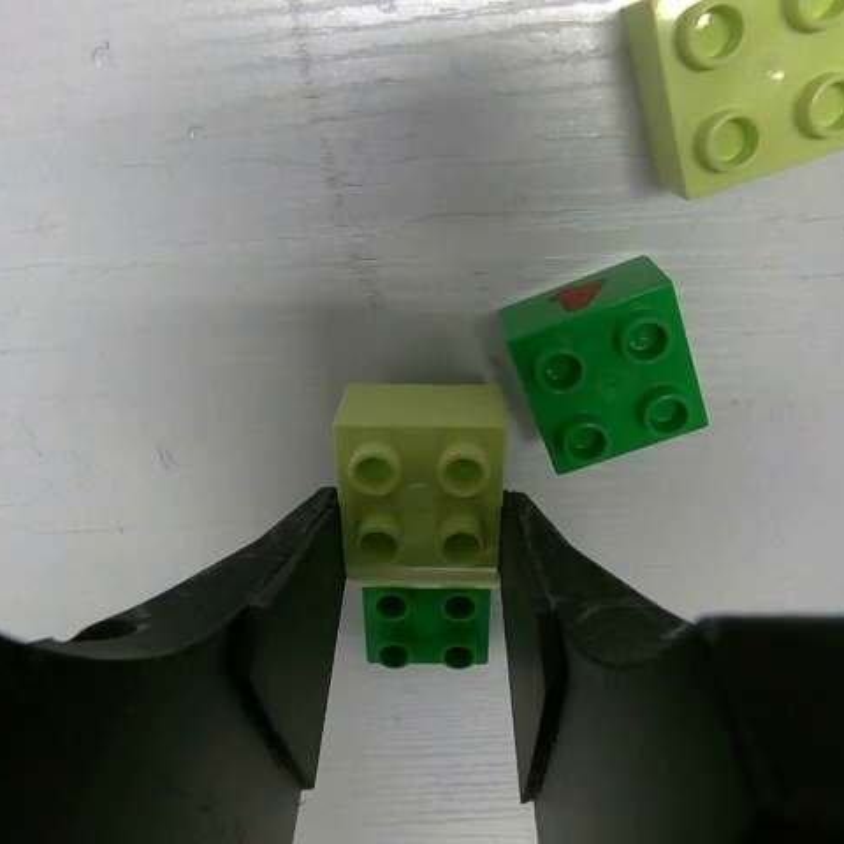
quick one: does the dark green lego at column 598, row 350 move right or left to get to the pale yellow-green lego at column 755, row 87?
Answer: right
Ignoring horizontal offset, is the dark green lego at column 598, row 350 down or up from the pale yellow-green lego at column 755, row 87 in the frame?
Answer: down
